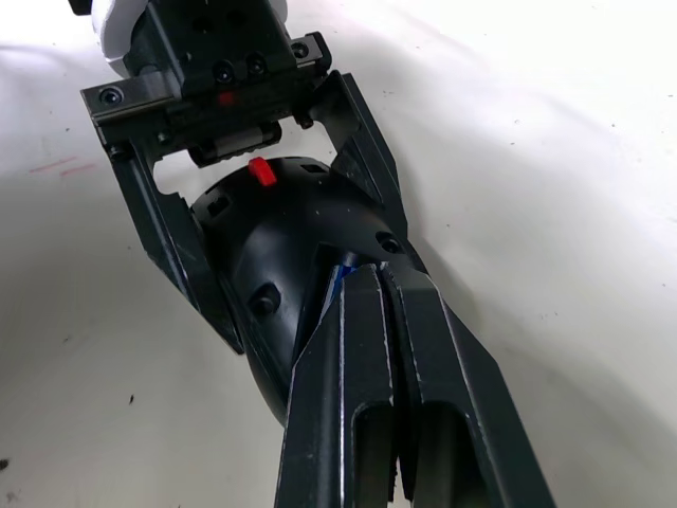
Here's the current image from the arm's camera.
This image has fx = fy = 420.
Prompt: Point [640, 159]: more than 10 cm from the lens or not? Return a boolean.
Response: True

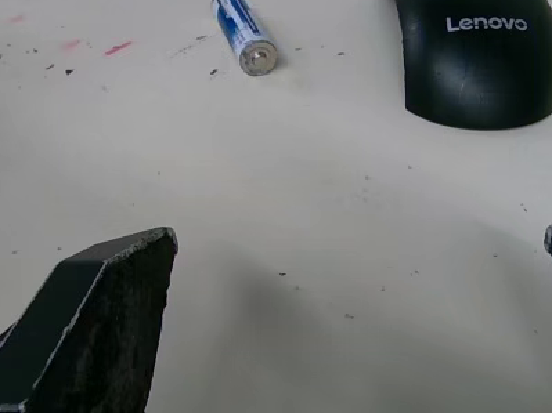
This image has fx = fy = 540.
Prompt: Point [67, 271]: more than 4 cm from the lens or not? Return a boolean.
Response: True

